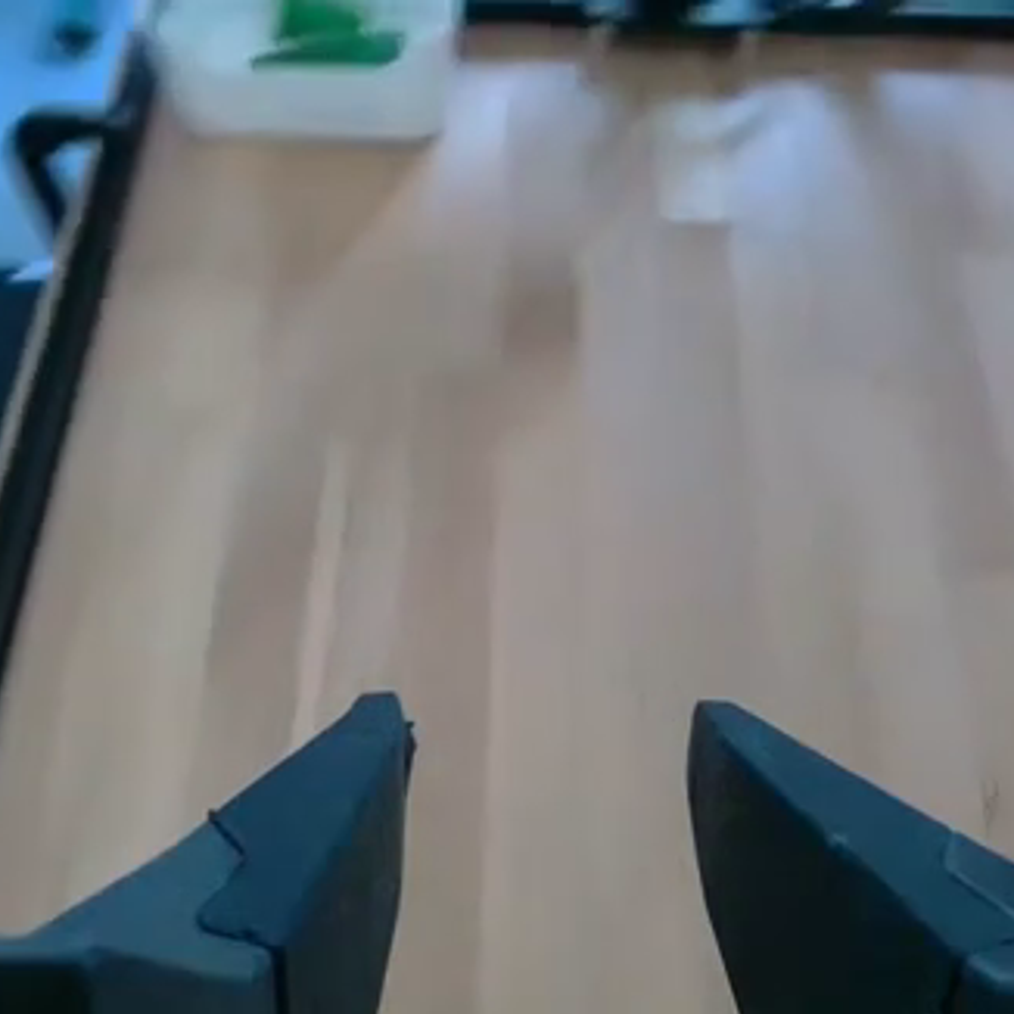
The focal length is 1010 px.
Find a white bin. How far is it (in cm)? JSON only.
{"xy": [321, 104], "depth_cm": 66.8}
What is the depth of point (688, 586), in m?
0.532
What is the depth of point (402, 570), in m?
0.539
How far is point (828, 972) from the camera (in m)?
0.073
